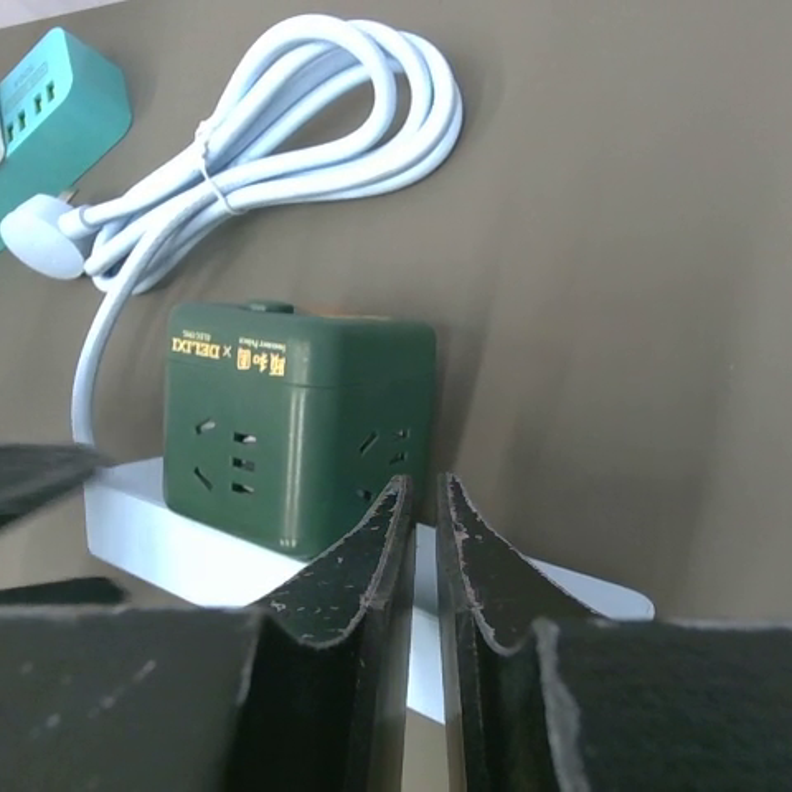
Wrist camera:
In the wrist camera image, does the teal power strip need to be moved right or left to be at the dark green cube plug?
right
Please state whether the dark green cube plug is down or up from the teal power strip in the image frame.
down
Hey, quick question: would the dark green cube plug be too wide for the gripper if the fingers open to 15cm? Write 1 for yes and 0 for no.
0
